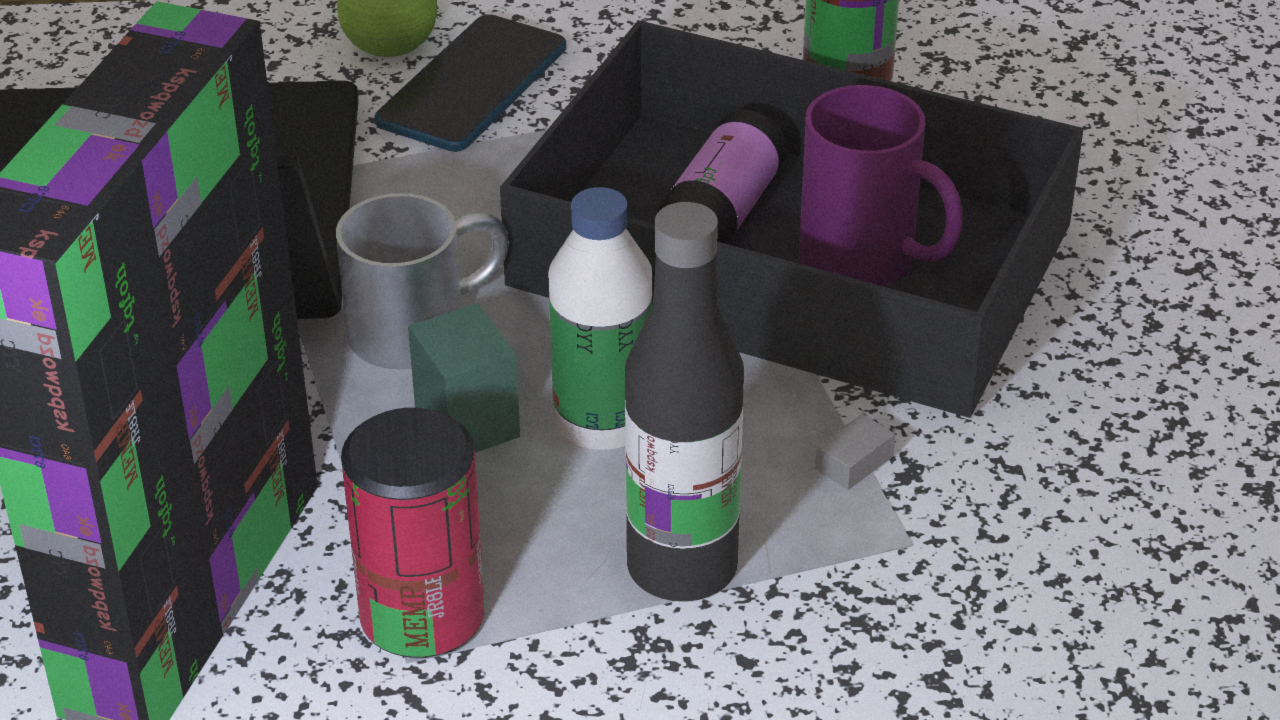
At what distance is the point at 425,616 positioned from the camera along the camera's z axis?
4.020ft

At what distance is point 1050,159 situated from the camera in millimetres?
1498

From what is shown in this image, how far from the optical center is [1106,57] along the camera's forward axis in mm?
1674

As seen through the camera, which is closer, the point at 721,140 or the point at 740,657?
the point at 740,657

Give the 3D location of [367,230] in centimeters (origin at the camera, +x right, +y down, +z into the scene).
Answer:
(-16.2, -7.7, 143.1)

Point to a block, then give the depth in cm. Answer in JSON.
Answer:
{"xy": [467, 374], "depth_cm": 132.9}

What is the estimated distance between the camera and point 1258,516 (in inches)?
52.32

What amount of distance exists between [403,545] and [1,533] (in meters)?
0.267

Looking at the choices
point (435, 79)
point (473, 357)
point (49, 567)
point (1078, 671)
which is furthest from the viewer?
point (435, 79)

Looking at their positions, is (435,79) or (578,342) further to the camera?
(435,79)

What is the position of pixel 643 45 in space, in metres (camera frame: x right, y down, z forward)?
(0.002, -0.206, 1.578)

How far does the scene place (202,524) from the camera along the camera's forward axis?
3.961 feet

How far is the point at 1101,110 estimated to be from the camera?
5.332 feet

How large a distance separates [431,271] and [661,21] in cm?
40.0

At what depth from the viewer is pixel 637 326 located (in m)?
1.321

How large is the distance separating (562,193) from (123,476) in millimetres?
478

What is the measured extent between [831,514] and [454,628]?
227mm

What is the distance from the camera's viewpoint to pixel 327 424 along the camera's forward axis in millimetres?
1389
